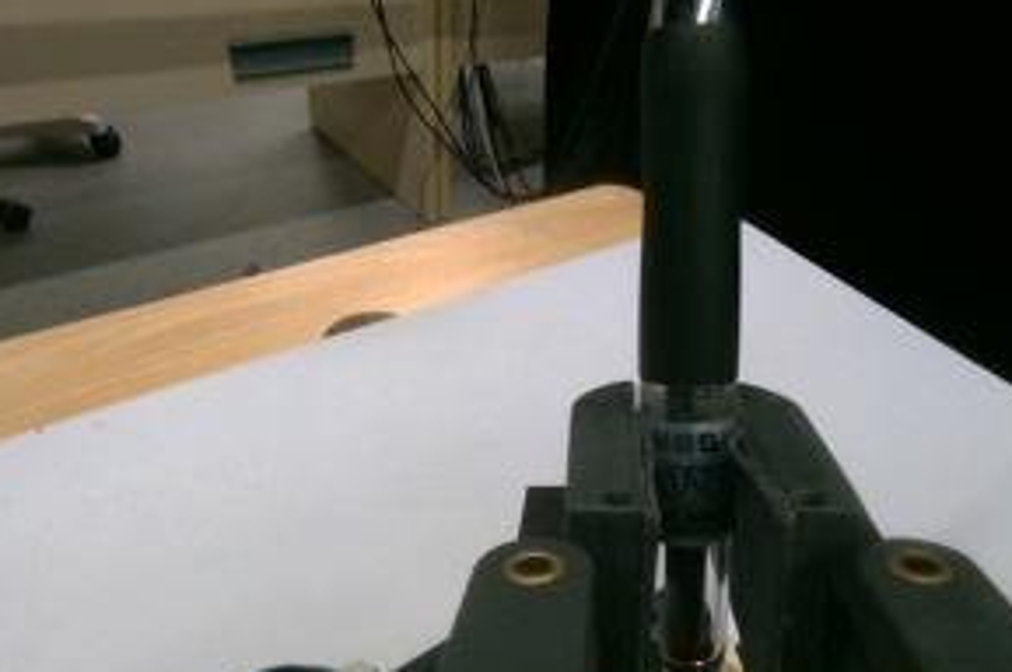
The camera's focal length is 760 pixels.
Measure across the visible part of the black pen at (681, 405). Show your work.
Physical size ≈ 1.2 cm
Endpoints: (638, 405), (736, 406)
Apparent size = √((736 − 638)² + (406 − 405)²) = 98 px
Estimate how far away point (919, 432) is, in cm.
36.7
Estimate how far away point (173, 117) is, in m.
1.897
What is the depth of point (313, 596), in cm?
25.7
